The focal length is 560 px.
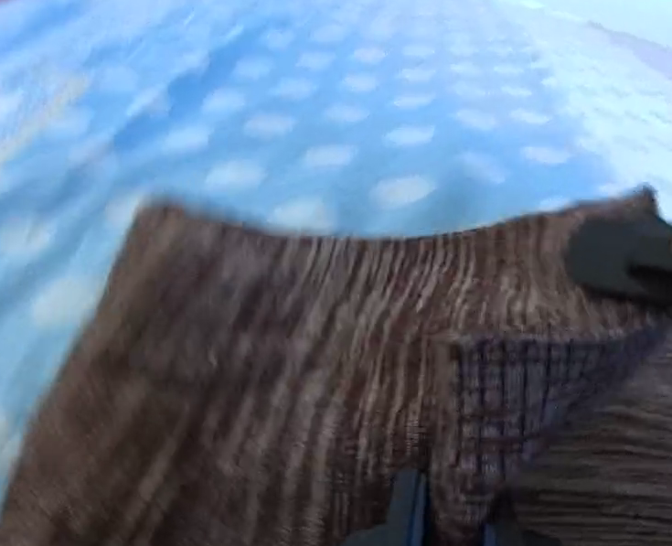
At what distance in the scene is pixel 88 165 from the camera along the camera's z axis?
289 millimetres

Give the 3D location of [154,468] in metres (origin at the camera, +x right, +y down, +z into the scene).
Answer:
(-0.053, 0.052, 0.145)

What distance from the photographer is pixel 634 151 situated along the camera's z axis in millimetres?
388

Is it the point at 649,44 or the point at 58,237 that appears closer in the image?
the point at 58,237

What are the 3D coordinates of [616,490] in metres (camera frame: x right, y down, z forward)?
(0.085, 0.067, 0.148)

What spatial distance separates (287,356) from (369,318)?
0.029m

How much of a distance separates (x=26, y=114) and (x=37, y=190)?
0.351ft

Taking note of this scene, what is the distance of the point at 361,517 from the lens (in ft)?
0.429

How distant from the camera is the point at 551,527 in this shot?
13.9 cm

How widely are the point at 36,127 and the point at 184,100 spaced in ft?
0.341

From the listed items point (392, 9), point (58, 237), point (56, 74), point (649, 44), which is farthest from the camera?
point (649, 44)

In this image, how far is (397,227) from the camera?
262 mm

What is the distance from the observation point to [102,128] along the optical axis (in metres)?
0.322

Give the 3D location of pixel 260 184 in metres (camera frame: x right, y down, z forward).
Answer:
(-0.040, -0.046, 0.289)

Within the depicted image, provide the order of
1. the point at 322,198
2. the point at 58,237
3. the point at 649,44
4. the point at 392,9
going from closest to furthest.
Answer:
1. the point at 58,237
2. the point at 322,198
3. the point at 392,9
4. the point at 649,44

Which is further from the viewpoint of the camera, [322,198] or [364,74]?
[364,74]

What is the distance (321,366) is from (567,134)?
0.306 meters

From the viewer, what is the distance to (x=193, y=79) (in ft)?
1.307

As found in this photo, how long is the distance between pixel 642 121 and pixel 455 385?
1.582 feet

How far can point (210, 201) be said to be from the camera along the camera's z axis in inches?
10.77

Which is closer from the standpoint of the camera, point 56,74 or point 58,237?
point 58,237

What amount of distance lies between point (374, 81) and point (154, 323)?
30.7cm

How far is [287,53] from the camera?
469 millimetres
